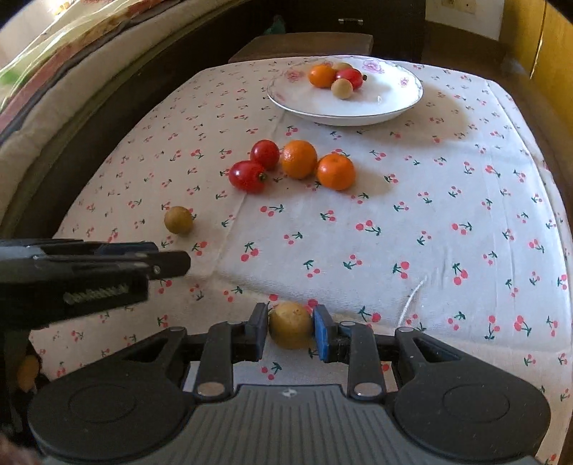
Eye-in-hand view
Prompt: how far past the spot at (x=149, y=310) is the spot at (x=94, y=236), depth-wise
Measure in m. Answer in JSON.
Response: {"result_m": 0.050}

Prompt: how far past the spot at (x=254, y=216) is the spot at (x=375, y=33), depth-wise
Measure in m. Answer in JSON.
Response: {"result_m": 0.494}

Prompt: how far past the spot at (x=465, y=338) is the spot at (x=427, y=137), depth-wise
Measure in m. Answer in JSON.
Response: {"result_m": 0.096}

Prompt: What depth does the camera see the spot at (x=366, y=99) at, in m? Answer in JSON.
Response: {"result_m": 0.277}

